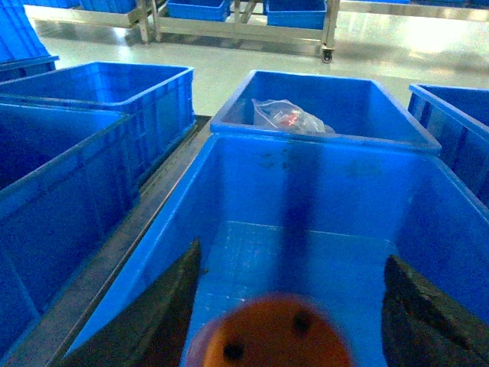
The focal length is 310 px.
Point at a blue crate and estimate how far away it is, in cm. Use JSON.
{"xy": [364, 115], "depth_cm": 84.5}
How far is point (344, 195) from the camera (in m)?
0.472
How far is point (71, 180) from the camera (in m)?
0.385
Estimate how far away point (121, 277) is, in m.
0.214
